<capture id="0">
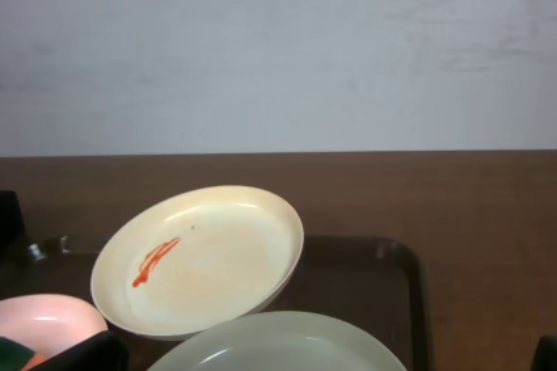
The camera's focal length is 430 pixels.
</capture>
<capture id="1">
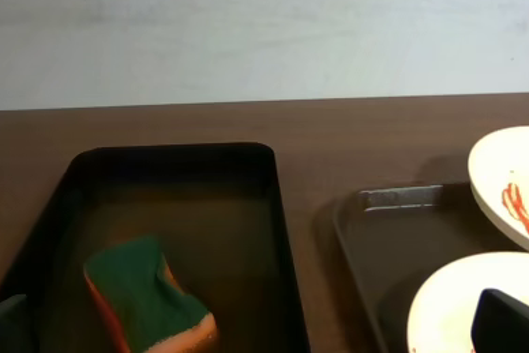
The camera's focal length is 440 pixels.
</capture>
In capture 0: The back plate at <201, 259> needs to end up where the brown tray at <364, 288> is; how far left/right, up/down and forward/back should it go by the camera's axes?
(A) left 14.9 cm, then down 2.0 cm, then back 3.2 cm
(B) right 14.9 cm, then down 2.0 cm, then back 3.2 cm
B
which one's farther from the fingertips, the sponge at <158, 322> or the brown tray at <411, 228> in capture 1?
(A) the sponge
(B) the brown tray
B
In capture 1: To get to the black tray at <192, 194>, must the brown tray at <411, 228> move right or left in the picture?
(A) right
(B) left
B
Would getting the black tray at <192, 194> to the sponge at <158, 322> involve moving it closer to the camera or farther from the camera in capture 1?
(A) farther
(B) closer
B
